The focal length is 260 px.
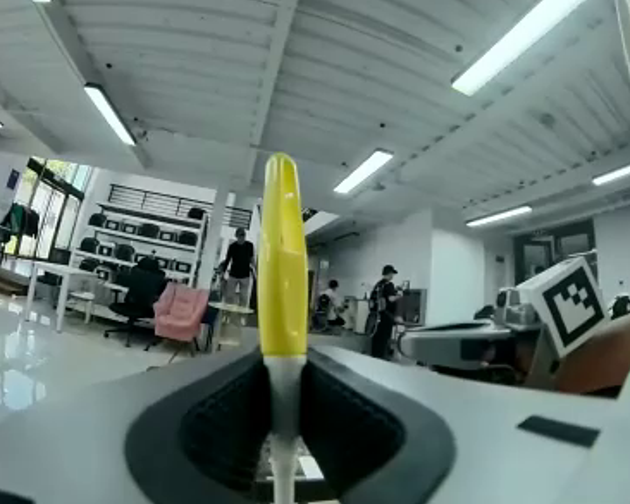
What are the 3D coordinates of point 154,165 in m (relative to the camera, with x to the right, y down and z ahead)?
(-2.871, -1.506, 3.946)

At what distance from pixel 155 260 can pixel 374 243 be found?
171.23 inches

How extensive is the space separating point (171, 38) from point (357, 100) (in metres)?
1.775

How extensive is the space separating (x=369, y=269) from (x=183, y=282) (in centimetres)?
383.1

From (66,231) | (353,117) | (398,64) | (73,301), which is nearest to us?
(398,64)

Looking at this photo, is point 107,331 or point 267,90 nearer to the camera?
point 267,90

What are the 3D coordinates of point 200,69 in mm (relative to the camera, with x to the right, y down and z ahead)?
(-1025, -1670, 1886)

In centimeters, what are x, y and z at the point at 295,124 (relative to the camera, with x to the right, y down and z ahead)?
(-20.3, -143.9, 271.2)

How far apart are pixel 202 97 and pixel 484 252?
18.312 feet

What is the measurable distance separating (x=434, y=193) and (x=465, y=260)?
152.5 cm

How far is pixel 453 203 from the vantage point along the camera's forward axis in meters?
4.457

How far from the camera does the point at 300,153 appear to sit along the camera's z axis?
3.379m

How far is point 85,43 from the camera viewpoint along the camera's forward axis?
136.1 centimetres

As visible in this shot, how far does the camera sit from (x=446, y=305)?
4.462 meters

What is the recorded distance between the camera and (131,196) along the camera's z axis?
5189mm

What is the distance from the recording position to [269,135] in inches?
116.85

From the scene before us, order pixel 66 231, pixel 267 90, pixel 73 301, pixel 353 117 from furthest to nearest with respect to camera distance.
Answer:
1. pixel 66 231
2. pixel 73 301
3. pixel 353 117
4. pixel 267 90

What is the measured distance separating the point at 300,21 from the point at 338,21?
273 millimetres

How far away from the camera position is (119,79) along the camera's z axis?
1.902 metres

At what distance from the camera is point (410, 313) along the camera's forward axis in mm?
4576

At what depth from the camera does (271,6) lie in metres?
1.297

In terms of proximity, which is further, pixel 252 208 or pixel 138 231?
pixel 252 208

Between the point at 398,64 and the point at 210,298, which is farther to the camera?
the point at 210,298
